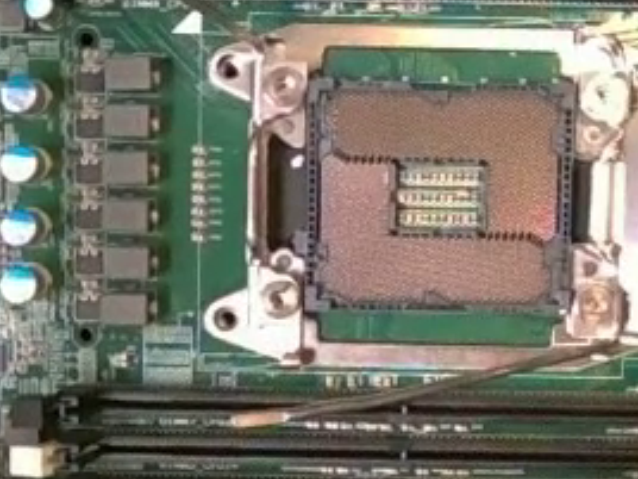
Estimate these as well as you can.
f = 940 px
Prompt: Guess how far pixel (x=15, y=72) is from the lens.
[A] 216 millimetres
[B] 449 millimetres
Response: A

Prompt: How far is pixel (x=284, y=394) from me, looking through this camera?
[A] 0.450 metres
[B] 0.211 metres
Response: B

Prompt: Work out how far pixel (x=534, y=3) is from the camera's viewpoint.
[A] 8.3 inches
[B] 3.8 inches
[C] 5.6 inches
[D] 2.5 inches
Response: A

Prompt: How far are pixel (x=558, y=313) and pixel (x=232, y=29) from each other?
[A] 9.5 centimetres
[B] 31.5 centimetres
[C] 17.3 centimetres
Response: A

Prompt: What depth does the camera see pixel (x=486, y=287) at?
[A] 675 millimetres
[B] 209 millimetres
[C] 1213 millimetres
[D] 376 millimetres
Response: B

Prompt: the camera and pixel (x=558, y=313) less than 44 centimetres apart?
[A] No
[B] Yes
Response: B

